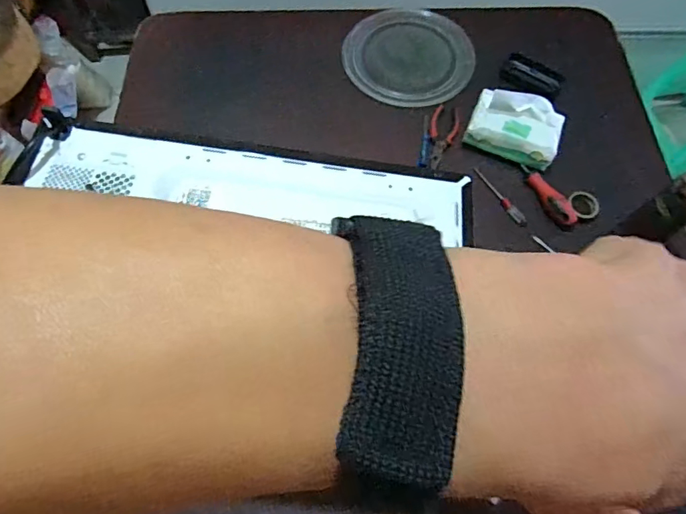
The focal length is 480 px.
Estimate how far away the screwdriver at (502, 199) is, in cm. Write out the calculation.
Edge pixels: (474, 169), (526, 226)
True size across the line of sight ≈ 12.4 cm
Size in the image = √((526 − 474)² + (226 − 169)²) = 77 px
Depth = focal length × true size / size in the image = 480 × 12.4 / 77 = 77.3 cm
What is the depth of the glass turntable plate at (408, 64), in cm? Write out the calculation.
Edge pixels: (341, 59), (476, 59)
True size across the line of sight ≈ 25.4 cm
Size in the image = 476 − 341 = 135 px
Depth = focal length × true size / size in the image = 480 × 25.4 / 135 = 90.3 cm
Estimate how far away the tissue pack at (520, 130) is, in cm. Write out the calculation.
Edge pixels: (473, 109), (560, 143)
True size across the line of sight ≈ 15.4 cm
Size in the image = √((560 − 473)² + (143 − 109)²) = 93 px
Depth = focal length × true size / size in the image = 480 × 15.4 / 93 = 79.5 cm
